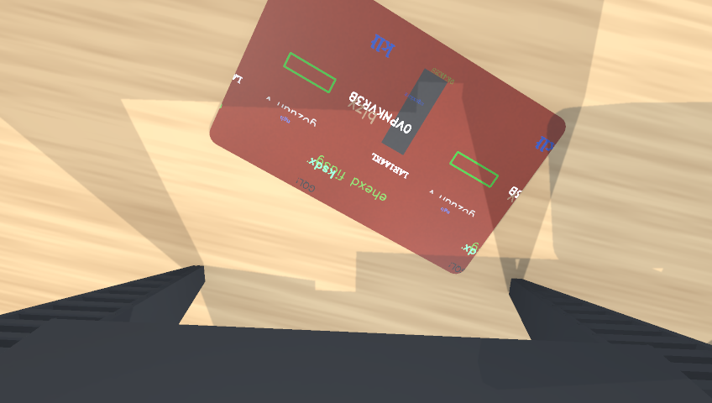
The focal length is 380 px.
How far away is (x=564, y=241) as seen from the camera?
4.44 inches

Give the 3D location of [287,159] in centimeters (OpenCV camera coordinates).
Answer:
(-2.0, -1.2, 10.8)

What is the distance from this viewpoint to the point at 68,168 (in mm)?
112

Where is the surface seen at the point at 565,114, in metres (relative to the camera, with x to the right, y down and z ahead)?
(0.057, -0.024, 0.103)

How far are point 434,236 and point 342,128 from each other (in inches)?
1.66

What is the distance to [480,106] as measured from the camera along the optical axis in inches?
4.01

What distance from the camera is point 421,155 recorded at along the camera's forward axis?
0.349ft

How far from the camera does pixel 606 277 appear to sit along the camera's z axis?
116 mm

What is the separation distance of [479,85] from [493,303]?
2.65 inches

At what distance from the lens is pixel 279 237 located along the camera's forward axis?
0.116 meters

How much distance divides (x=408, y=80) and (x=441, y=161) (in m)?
0.024

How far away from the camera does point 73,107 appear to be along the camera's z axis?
0.350 feet

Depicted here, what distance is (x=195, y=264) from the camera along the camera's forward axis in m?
0.119

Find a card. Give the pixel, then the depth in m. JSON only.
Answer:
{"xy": [384, 125], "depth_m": 0.104}
